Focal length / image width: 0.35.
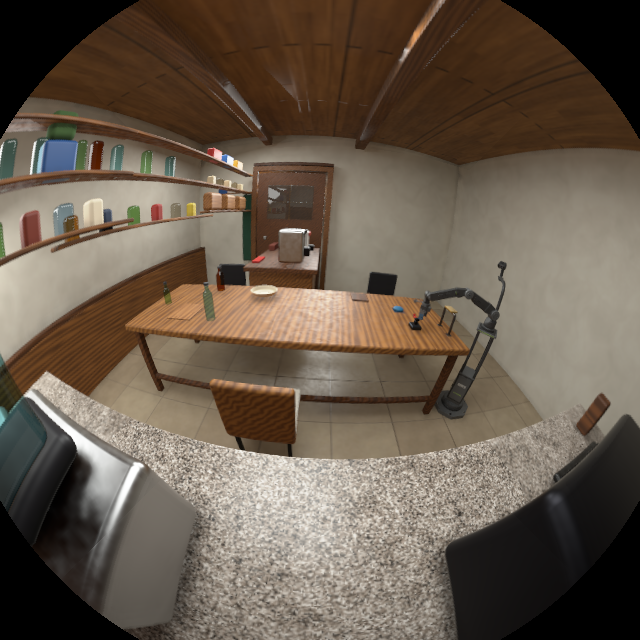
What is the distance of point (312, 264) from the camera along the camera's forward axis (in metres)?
2.761

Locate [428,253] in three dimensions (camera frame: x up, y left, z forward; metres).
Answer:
(1.417, -2.312, 4.185)

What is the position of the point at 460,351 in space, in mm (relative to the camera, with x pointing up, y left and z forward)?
(-238, -1060, 1428)

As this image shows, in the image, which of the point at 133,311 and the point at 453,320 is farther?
the point at 133,311

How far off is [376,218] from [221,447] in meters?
4.345

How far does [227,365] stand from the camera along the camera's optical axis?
227.8 cm

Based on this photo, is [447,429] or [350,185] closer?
[447,429]

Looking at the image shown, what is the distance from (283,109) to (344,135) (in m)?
1.436

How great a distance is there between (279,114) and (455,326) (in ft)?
15.164

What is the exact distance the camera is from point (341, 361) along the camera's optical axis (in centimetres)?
251.9

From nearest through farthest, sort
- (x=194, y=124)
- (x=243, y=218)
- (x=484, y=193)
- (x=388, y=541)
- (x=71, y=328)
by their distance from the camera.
1. (x=388, y=541)
2. (x=71, y=328)
3. (x=194, y=124)
4. (x=484, y=193)
5. (x=243, y=218)

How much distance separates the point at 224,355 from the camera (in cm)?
242.9

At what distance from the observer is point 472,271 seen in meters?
3.312

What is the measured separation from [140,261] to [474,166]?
5925mm

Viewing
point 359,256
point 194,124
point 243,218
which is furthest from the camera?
point 359,256

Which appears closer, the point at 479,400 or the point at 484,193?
the point at 479,400

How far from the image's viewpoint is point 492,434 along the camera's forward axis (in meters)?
1.489

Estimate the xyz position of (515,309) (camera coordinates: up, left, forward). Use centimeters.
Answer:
(14.8, -275.6, 226.0)

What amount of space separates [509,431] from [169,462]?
2.704 m

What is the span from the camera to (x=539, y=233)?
168.2cm

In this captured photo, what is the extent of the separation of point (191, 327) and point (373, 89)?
9.910ft

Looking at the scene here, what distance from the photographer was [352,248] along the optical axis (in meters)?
4.209

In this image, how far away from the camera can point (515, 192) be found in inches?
76.76
